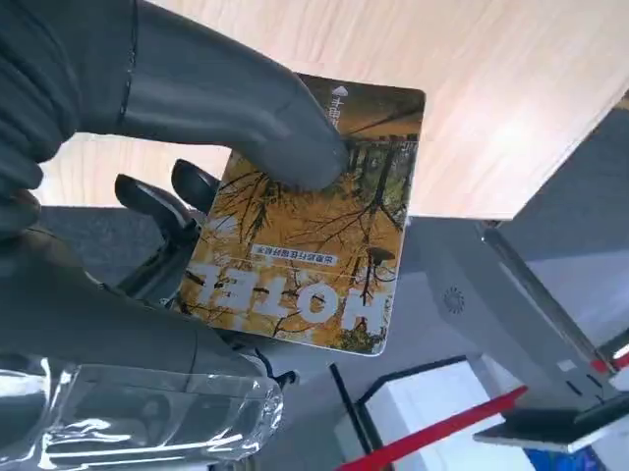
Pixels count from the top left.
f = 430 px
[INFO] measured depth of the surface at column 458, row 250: 153 cm
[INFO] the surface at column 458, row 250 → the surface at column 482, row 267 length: 10 cm
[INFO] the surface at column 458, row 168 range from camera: 49 cm
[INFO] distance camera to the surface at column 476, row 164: 50 cm
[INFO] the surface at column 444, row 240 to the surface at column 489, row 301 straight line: 29 cm
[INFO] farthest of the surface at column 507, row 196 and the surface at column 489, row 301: the surface at column 489, row 301
